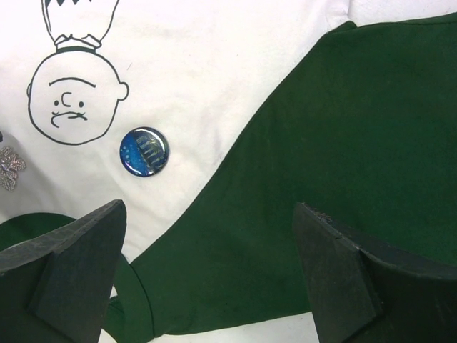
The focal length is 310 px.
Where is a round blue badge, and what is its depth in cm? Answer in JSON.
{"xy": [144, 146], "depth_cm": 27.1}
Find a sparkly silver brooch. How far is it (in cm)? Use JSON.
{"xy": [1, 168], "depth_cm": 29.9}
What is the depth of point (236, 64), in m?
0.26
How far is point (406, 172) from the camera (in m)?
0.24
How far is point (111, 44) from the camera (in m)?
0.28
